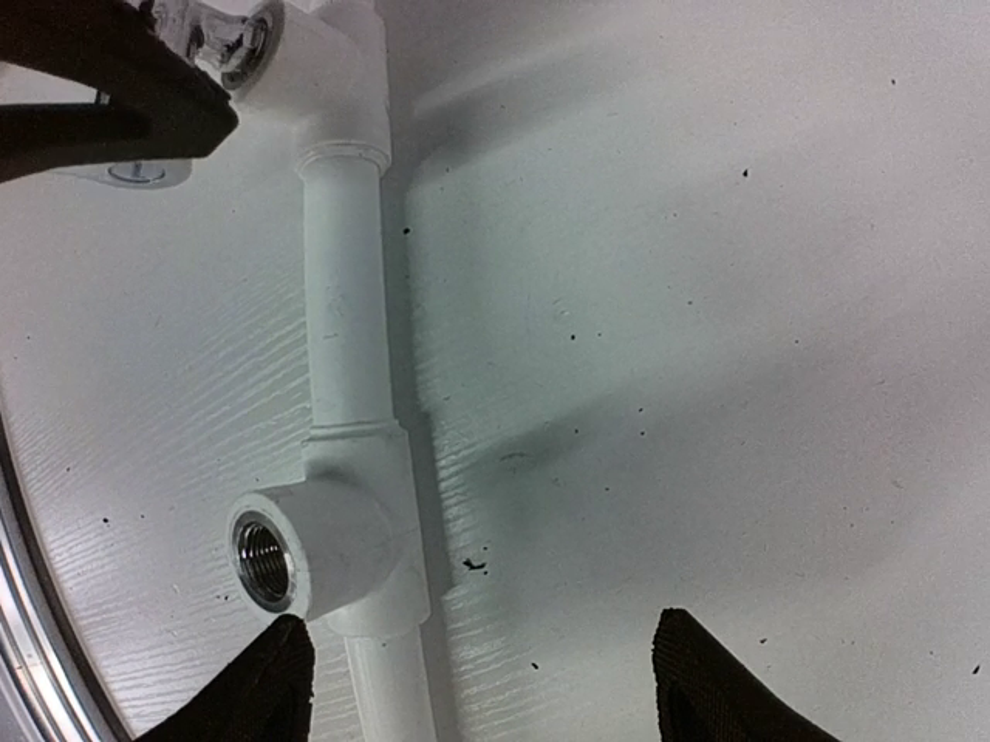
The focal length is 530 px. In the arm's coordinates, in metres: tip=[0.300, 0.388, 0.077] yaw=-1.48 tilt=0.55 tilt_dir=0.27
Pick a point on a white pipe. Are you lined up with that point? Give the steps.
White pipe: at (387, 665)
Where the gripper would land: (516, 543)
Gap right in the image ≈ -0.038 m
Gap up in the image ≈ -0.037 m
Image right, in the arm's axes = (cos(yaw), sin(yaw)) = (cos(-1.48), sin(-1.48)) = (0.091, -0.996)
Image up, in the arm's axes = (-sin(yaw), cos(yaw)) = (0.996, 0.091)
Move = gap right × image right + gap up × image up = -0.038 × (0.091, -0.996) + (-0.037) × (0.996, 0.091) = (-0.040, 0.034) m
New position = tip + move = (0.300, 0.388) + (-0.040, 0.034) = (0.260, 0.422) m
Length of the move = √((-0.040)² + 0.034²) = 0.052 m
Lined up (within 0.02 m)? 0.052 ≥ 0.02, so no
